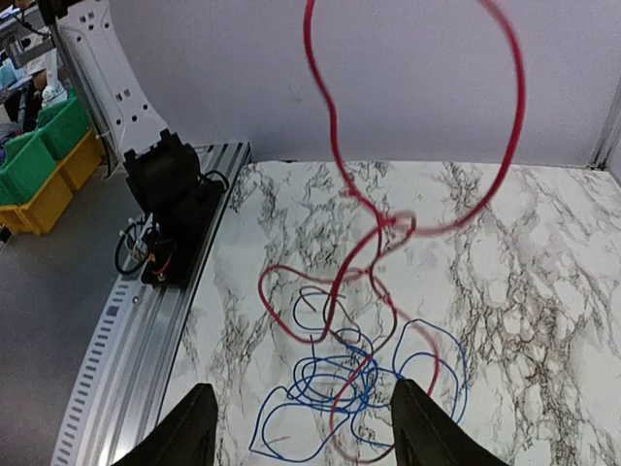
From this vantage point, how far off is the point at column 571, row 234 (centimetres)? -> 37.0 cm
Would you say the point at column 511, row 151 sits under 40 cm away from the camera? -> no
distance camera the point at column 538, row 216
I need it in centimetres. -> 40.1 cm
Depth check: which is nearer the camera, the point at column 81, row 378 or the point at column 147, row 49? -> the point at column 81, row 378
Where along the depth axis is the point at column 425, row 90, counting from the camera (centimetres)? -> 49.2 cm
